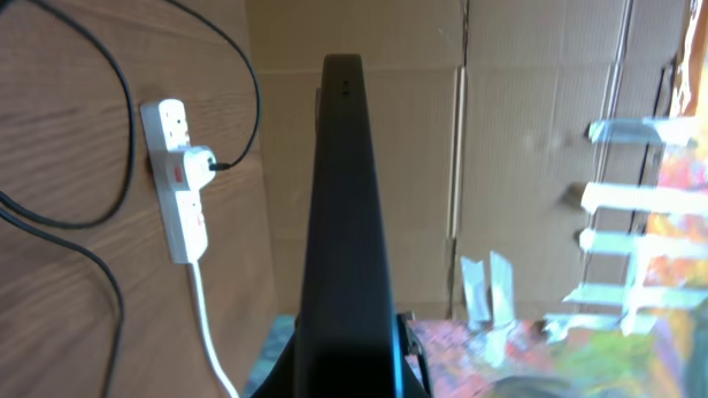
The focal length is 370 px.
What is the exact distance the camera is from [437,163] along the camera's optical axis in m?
0.83

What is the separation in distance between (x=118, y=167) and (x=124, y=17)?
0.532ft

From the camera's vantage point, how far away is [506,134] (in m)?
0.80

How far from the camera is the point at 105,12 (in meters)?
0.37

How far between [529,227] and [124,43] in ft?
2.71

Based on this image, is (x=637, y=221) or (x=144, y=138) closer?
(x=144, y=138)

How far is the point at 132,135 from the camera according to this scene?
1.329 ft

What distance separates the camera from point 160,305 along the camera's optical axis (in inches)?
17.90

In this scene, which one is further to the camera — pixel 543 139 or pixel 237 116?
pixel 543 139

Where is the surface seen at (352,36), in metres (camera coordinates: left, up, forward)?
(0.004, 0.338, 0.773)

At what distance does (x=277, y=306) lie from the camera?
95.7 cm

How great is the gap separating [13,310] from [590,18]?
944 millimetres

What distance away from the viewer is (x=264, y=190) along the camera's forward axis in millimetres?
868

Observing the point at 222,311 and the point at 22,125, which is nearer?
the point at 22,125

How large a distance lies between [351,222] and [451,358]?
40.15 inches

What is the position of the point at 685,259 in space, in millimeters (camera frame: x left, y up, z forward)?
(-755, -137, 850)

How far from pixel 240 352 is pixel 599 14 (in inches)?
37.22

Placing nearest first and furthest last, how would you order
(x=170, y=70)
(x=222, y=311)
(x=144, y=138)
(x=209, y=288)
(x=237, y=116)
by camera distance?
(x=144, y=138) → (x=170, y=70) → (x=209, y=288) → (x=222, y=311) → (x=237, y=116)

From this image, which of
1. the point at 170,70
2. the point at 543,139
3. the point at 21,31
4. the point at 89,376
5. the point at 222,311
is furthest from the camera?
the point at 543,139

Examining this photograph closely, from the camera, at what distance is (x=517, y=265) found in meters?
0.88

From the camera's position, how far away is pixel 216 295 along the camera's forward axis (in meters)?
0.61

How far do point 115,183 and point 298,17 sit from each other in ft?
1.81

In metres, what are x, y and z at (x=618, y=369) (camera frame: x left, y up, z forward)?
(-0.673, -0.434, 0.949)
